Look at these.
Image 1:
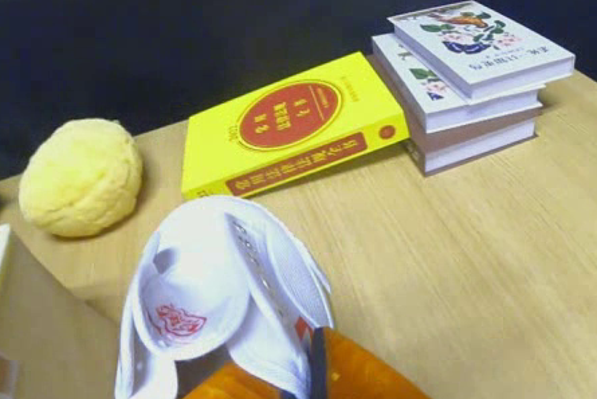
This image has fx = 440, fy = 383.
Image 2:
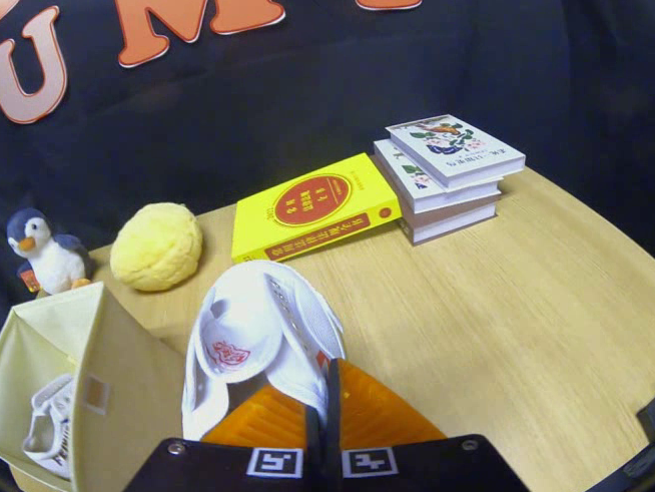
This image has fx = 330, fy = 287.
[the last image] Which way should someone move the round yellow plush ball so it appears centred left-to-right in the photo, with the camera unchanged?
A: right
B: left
A
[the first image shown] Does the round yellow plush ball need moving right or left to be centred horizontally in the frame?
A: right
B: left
A
